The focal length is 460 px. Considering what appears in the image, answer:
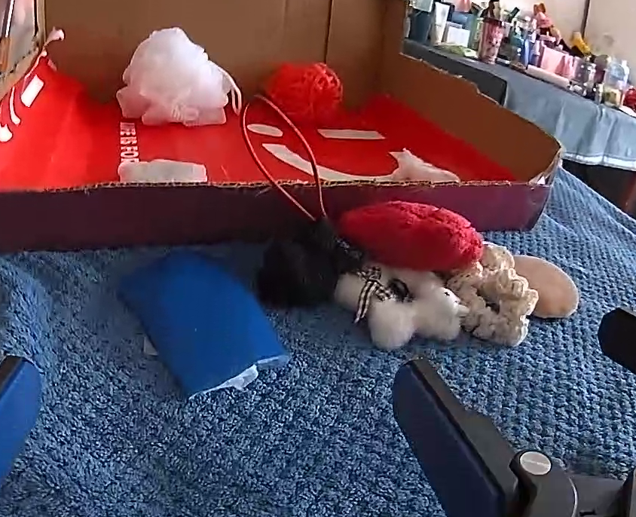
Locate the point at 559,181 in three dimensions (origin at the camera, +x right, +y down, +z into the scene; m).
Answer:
(0.265, -0.077, 0.450)

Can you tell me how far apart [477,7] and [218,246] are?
1.67 m

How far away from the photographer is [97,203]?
0.19 meters

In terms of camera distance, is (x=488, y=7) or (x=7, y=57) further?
(x=488, y=7)

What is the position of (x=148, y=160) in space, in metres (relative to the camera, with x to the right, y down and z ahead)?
(-0.115, -0.068, 0.301)

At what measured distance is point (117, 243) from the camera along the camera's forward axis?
212mm

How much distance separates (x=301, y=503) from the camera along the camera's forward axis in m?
0.13

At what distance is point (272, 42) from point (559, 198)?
0.32 m

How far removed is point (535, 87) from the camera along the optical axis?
3.608ft

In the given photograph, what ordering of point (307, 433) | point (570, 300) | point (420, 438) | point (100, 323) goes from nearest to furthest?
point (420, 438) → point (307, 433) → point (100, 323) → point (570, 300)

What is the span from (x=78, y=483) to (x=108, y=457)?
1.4cm

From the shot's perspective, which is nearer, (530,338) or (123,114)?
(530,338)

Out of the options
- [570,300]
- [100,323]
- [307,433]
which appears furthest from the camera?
[570,300]

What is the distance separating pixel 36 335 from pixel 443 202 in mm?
222

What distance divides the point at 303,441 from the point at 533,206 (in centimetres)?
24.3

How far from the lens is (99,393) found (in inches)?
5.71

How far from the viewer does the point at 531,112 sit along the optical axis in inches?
42.30

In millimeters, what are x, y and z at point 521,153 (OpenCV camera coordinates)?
(158, -75, 323)

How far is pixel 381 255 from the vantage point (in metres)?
0.23

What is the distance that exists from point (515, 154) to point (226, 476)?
304mm

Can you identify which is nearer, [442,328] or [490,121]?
[442,328]

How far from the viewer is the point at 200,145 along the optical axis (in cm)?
33.8

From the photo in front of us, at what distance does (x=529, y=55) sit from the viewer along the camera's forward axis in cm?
149.7
